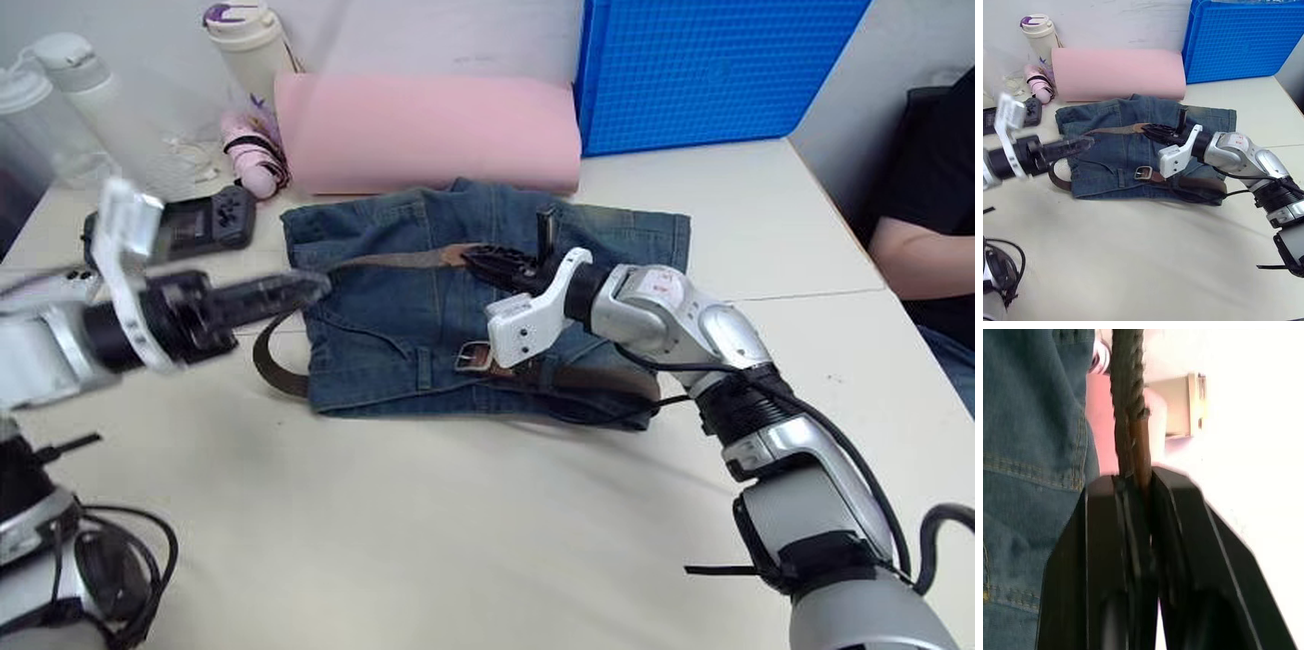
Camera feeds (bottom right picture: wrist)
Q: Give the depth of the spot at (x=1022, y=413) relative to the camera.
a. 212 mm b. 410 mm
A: a
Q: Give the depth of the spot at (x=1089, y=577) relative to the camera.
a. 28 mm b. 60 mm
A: b
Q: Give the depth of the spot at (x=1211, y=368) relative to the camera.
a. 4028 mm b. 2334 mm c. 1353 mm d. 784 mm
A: d
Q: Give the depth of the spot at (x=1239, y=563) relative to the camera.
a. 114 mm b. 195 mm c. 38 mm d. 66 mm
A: d
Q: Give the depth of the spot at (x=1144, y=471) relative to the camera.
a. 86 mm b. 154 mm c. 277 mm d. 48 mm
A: a
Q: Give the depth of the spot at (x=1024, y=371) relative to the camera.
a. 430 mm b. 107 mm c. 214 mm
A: c
